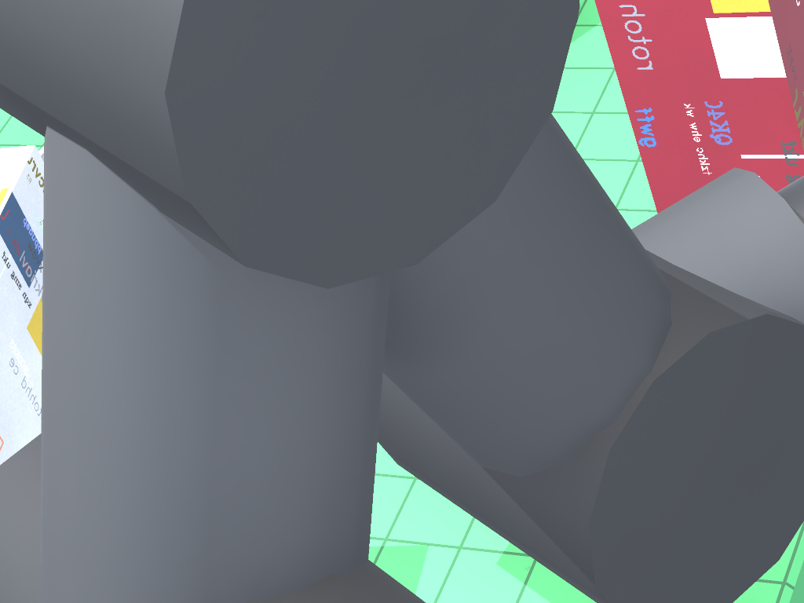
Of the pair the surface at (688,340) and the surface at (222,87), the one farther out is the surface at (688,340).
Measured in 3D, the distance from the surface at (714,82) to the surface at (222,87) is 350 mm.
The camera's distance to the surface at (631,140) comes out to 878 mm.
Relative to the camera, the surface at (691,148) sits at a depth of 759 mm.
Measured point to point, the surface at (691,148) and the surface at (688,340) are 156 mm apart.
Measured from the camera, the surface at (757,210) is 657 mm away.
